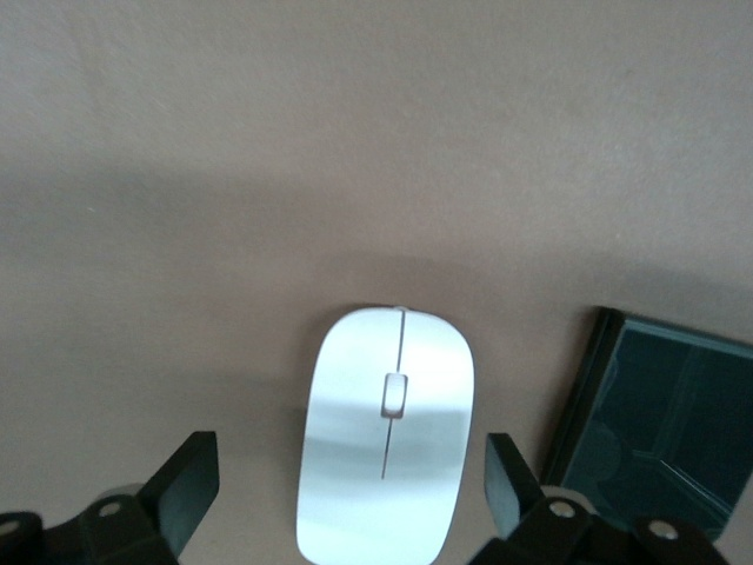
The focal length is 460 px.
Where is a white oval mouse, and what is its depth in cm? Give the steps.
Pixel: (391, 400)
Endpoints: (306, 430), (466, 448)
Size in pixels = √((466 - 306)² + (448 - 430)²) = 161 px
Real size ≈ 5.4 cm
Distance = focal length × real size / size in pixels = 460 × 5.4 / 161 = 15.4 cm
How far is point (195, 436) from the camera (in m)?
0.146
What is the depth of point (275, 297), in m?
0.165
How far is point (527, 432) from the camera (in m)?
0.178
